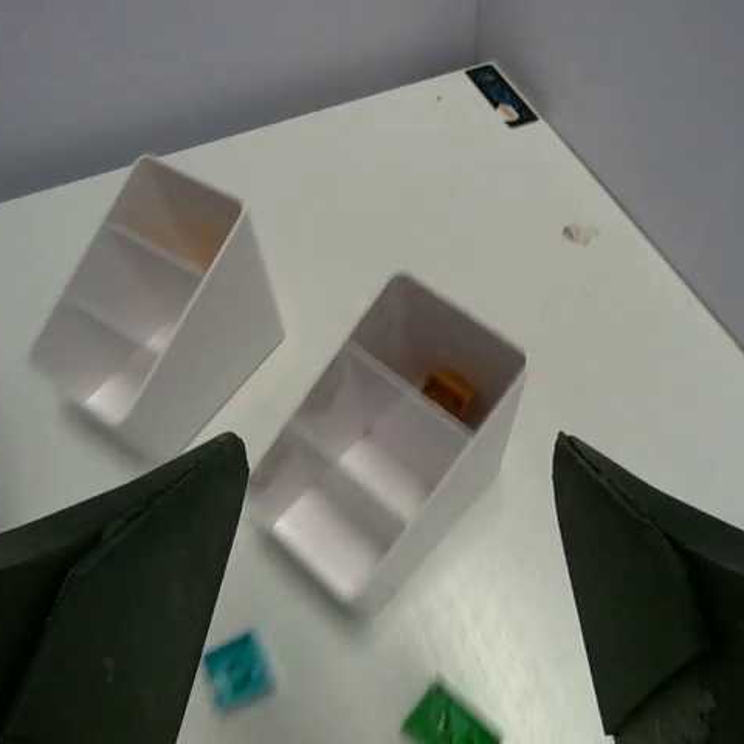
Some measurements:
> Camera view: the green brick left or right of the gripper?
To center on the green brick, the arm must translate right.
